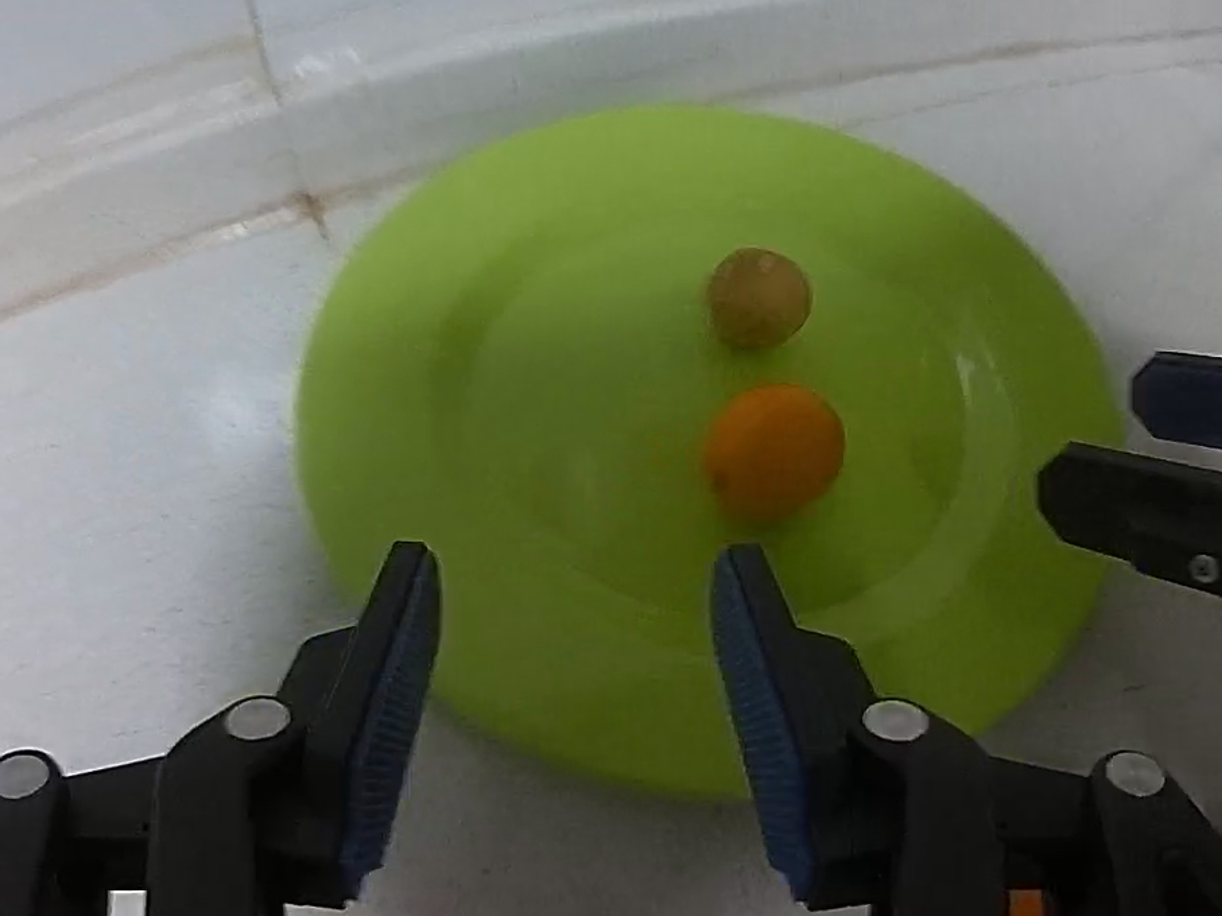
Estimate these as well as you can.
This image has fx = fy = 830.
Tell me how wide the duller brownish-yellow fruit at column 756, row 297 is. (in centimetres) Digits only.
2.9
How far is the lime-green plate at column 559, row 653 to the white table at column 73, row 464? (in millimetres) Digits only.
152
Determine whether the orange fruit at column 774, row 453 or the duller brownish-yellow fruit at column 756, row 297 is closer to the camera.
orange fruit
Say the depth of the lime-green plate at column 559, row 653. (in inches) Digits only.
6.3
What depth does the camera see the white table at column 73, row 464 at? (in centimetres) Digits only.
20.7
